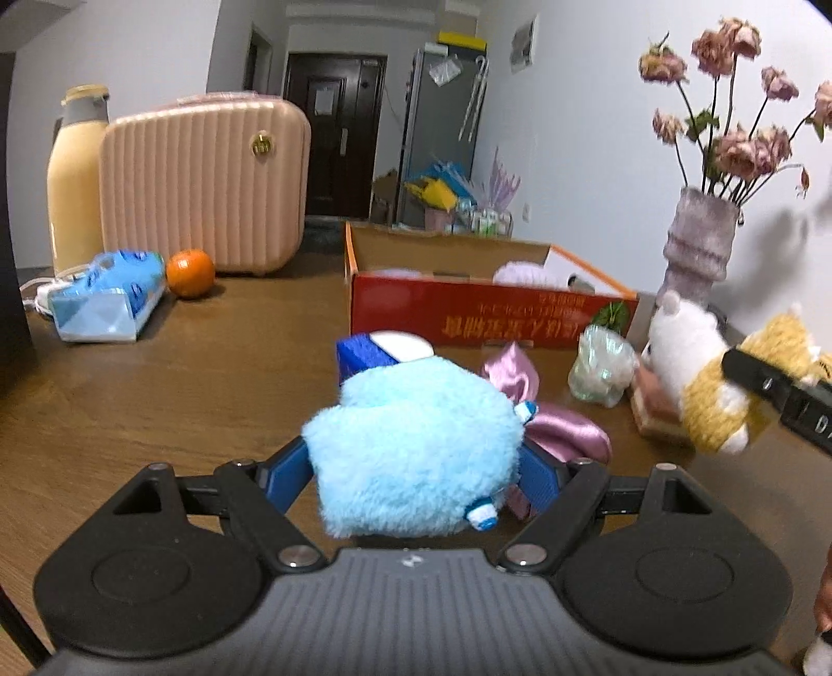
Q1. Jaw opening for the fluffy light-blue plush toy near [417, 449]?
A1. 3.0 in

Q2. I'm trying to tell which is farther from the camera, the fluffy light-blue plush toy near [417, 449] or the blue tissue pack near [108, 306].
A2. the blue tissue pack

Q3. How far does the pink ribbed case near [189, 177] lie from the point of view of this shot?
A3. 15.8 in

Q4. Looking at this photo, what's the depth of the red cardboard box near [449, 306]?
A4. 14.1 in

